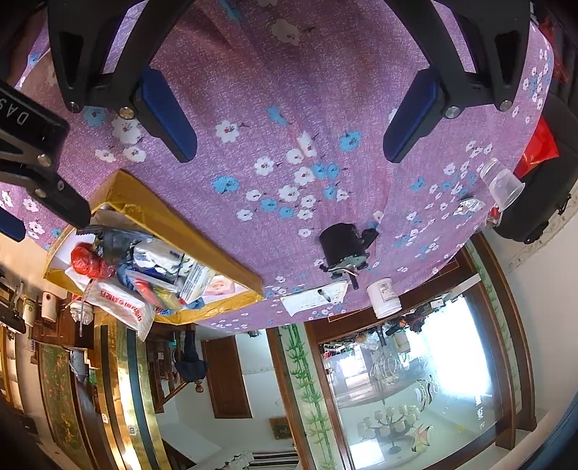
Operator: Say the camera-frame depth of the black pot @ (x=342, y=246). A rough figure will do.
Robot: 29 cm
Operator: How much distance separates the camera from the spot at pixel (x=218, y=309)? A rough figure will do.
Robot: 41 cm
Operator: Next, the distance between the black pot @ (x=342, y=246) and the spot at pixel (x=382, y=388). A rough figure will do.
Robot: 138 cm
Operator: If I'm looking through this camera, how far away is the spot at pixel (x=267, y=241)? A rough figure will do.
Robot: 31 cm
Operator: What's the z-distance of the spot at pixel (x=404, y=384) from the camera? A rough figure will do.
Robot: 107 cm
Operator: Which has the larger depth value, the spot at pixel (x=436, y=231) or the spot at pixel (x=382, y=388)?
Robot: The spot at pixel (x=382, y=388)
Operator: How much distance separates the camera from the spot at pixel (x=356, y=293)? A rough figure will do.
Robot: 67 cm
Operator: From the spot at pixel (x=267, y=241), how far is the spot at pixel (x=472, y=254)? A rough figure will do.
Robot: 182 cm
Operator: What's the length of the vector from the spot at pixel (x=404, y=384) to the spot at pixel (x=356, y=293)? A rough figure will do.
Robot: 105 cm
